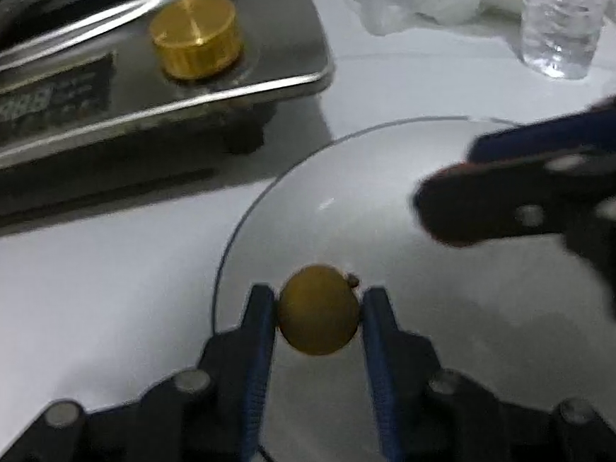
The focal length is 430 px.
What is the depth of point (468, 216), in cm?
10.2
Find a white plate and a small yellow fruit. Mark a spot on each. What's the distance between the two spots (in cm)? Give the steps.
White plate: pixel (516, 315), depth ≈ 14.1 cm
Small yellow fruit: pixel (320, 311), depth ≈ 11.0 cm
Offset across the image ≈ 7.3 cm
Depth offset = 14.1 - 11.0 = 3.1 cm
Distance = √(offset across the image² + depth offset²) = √(7.3² + 3.1²) = 7.9 cm
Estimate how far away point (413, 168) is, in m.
0.19
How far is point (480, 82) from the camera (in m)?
0.29
